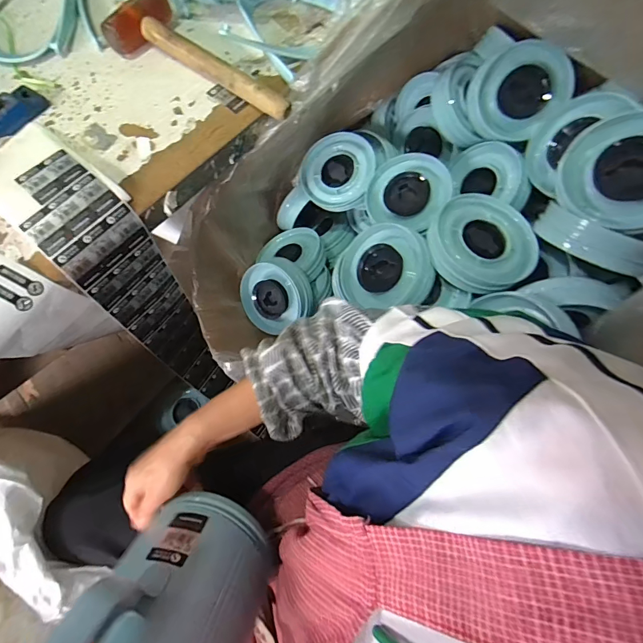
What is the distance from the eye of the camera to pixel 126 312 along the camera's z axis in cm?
50.7

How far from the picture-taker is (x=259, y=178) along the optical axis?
647 millimetres

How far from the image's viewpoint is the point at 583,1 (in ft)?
1.459

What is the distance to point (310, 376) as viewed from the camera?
1.223ft

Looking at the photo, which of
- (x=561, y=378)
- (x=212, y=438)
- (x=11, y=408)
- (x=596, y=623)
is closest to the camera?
(x=596, y=623)

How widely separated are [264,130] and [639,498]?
0.526m

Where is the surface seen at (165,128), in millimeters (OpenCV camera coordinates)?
(-200, -246, 456)

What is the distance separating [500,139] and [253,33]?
0.408 metres

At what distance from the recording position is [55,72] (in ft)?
1.567

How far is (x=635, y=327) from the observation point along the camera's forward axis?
474mm

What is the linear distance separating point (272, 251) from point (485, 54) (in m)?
0.472

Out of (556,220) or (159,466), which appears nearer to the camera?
(159,466)

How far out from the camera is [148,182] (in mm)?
431

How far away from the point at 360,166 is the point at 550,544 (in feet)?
2.078

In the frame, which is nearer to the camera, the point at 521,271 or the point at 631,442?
the point at 631,442

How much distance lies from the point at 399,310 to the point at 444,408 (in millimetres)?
142

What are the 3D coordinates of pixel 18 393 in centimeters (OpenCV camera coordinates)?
(-74.6, 17.5, 88.5)

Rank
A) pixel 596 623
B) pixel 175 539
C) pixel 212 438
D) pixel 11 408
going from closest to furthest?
pixel 596 623, pixel 175 539, pixel 212 438, pixel 11 408

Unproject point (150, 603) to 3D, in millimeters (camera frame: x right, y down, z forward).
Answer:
(-124, 200, 278)

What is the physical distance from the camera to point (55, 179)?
405mm

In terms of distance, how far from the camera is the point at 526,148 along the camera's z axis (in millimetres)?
601

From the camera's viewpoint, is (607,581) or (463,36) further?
(463,36)

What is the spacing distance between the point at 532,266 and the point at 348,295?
0.246m
